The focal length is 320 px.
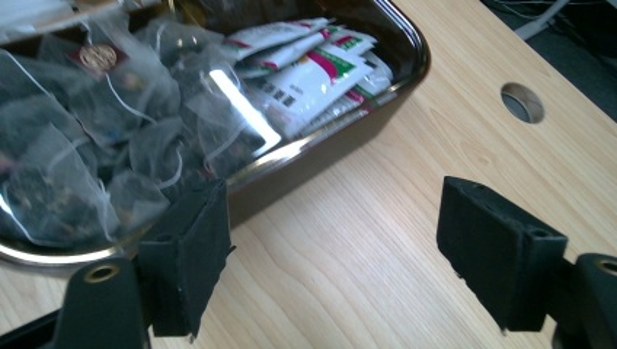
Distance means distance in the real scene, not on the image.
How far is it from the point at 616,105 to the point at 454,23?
5.485 feet

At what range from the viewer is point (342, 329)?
0.18m

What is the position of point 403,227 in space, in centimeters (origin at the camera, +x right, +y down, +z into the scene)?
(6.7, 3.7, 22.0)

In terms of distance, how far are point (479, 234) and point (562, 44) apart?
201.1 cm

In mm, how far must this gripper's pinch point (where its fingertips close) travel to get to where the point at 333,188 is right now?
108

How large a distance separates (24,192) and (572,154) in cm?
40.1

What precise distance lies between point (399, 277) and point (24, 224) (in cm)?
19.3

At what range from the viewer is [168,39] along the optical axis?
16.9 cm

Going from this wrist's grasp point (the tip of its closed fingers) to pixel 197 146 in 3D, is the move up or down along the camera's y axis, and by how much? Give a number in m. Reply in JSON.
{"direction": "up", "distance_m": 0.021}

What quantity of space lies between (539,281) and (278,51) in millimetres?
178

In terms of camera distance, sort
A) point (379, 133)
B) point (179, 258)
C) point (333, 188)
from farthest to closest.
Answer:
1. point (379, 133)
2. point (333, 188)
3. point (179, 258)

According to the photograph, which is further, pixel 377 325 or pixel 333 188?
pixel 333 188

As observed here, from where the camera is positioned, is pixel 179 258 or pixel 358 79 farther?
pixel 358 79

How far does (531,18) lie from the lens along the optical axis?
5.120 feet

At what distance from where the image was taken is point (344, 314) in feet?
0.61

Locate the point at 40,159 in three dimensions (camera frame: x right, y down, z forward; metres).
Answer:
(-0.115, -0.006, 0.135)

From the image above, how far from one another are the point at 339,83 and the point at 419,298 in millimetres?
145

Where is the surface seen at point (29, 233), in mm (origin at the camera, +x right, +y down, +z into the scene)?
(-105, 22, 119)

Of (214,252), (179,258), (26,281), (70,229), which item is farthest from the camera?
(26,281)

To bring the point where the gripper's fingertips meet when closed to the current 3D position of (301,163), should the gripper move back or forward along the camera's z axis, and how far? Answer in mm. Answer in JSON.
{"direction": "forward", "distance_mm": 56}

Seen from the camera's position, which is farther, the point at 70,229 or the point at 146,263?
the point at 70,229

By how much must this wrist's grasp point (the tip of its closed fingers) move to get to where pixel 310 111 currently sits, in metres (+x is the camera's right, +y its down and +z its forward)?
(-0.007, -0.044, 0.074)

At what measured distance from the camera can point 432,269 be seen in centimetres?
21.2

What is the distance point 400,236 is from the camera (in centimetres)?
21.7

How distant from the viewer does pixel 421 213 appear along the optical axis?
22.8 centimetres

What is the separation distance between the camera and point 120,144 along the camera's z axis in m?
0.15

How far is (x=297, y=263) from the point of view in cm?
19.2
